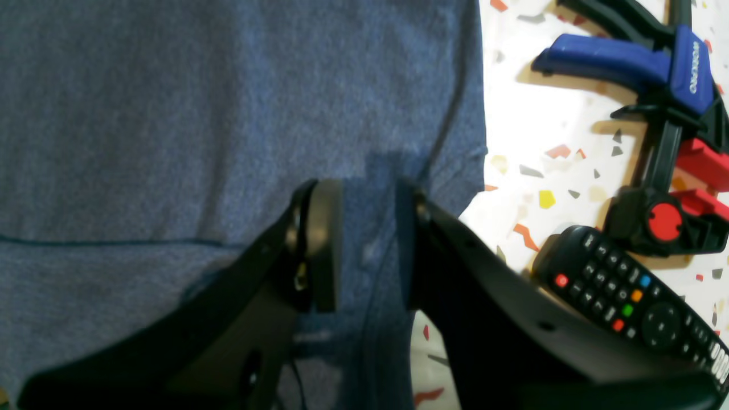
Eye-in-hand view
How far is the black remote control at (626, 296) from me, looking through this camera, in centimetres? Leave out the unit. 17.3
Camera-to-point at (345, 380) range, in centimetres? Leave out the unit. 16.7
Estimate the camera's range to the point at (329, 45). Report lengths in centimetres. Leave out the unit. 18.5
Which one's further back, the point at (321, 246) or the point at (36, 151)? point at (36, 151)
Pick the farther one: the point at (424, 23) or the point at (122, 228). point at (424, 23)
